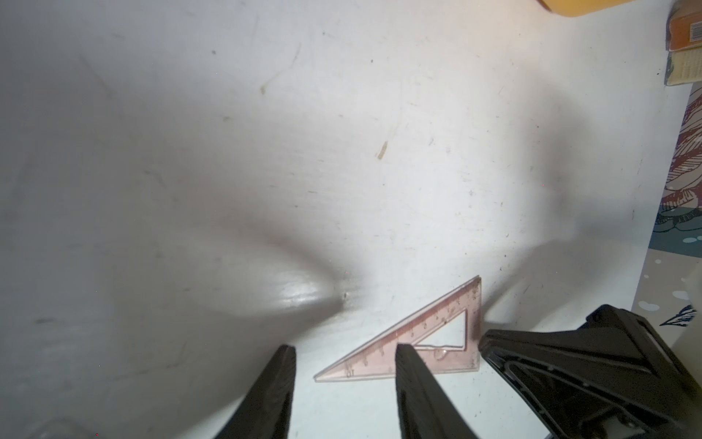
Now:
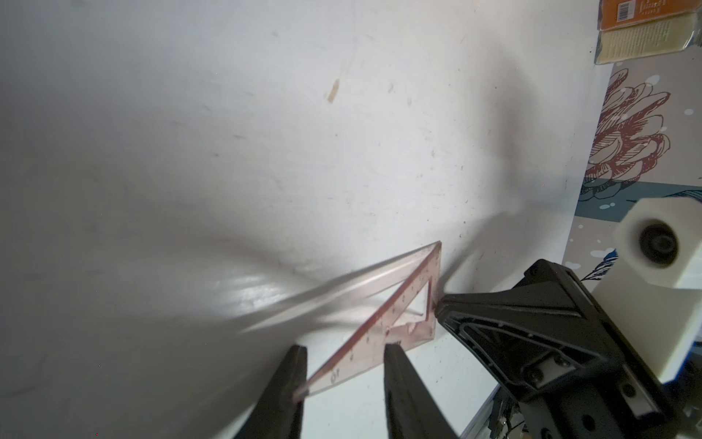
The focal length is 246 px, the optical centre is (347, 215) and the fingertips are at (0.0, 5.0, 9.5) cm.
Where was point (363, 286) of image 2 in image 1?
[401, 310]
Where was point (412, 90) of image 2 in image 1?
[450, 140]
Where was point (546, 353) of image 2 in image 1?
[607, 408]
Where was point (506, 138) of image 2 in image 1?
[552, 172]
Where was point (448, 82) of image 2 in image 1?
[486, 128]
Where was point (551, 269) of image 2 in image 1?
[618, 317]
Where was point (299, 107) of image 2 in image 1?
[355, 165]
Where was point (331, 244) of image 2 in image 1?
[376, 274]
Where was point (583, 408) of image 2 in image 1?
out of view
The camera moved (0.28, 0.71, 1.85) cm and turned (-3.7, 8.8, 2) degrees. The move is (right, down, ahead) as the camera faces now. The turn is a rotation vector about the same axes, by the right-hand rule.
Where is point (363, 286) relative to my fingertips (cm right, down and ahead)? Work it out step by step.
In image 1: (401, 310)
Lens distortion: small
Corrected for the turn = (401, 310) rotated by (3.7, -8.8, -2) degrees = (364, 289)
Parallax in y = 289 − 286 = 3 px, too small to triangulate
Estimated depth ≈ 11.5 cm
Right of the camera ≈ 0.8 cm
Down from the camera ≈ 3.1 cm
From the fingertips = (right, down, depth) − fingertips = (0.8, 3.1, 11.5) − (0.0, 5.0, 9.5) = (0.8, -1.9, 2.0) cm
Between the fingers? no
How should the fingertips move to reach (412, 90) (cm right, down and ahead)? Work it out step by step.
In image 1: (450, 140)
Lens distortion: small
Corrected for the turn = (450, 140) rotated by (3.7, -8.8, -2) degrees = (407, 124)
Parallax in y = 124 − 90 = 34 px
Pixels from centre = 124 − 215 = -91 px
Depth = (focal length × move down − pixels from centre × move ahead) ÷ parallax = (246 × 0.71 − (-91) × 1.85) ÷ 34 = (174.66 − (-168.35)) ÷ 34 = 343.01 ÷ 34 = 10.1 cm
Right of the camera ≈ 2.7 cm
Down from the camera ≈ -4.8 cm
From the fingertips = (right, down, depth) − fingertips = (2.7, -4.8, 10.1) − (0.0, 5.0, 9.5) = (2.7, -9.8, 0.6) cm
Between the fingers? no
